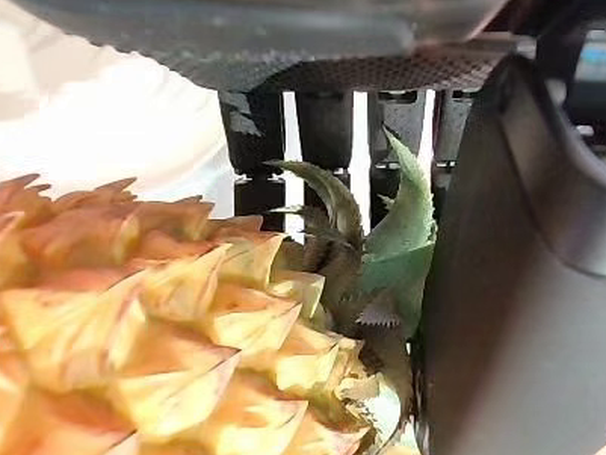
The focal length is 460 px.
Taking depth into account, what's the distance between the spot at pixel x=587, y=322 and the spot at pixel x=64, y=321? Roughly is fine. 76 millimetres
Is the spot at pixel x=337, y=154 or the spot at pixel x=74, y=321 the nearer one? The spot at pixel x=74, y=321
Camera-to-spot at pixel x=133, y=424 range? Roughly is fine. 75 millimetres
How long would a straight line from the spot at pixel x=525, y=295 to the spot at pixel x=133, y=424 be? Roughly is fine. 61 millimetres
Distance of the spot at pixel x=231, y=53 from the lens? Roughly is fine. 67 millimetres
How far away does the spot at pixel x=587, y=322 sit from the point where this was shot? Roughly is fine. 56 millimetres
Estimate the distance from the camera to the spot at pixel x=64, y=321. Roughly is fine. 77 millimetres
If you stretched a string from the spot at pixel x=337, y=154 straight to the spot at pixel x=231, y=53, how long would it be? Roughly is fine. 64 millimetres
